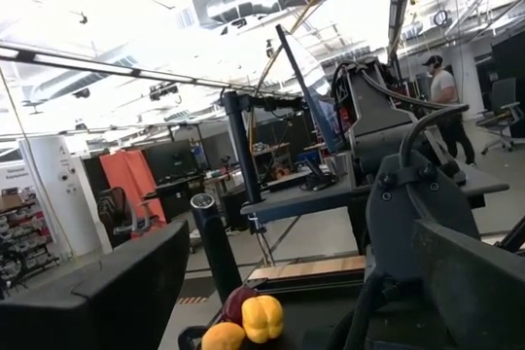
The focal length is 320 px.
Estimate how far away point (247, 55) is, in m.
5.089
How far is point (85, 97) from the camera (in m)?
5.167
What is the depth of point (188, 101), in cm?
537.8
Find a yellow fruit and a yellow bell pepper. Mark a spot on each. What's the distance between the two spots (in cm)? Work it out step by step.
Yellow fruit: pixel (225, 335), depth ≈ 54.2 cm
Yellow bell pepper: pixel (262, 307), depth ≈ 55.3 cm
Gap in the image plane ≈ 7.8 cm
Depth gap = 55.3 - 54.2 = 1.1 cm
Total distance = √(gap in the image plane² + depth gap²) = √(7.8² + 1.1²) = 7.9 cm
